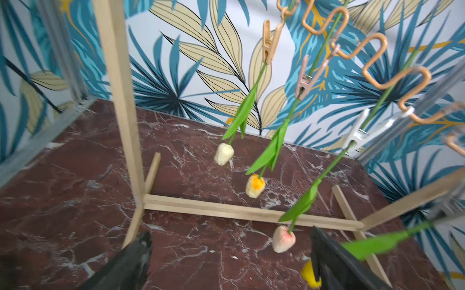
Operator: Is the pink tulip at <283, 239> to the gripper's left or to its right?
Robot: right
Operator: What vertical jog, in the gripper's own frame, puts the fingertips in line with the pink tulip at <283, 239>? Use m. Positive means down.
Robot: 0.229
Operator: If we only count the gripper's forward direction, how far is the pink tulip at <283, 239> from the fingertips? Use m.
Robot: 0.156
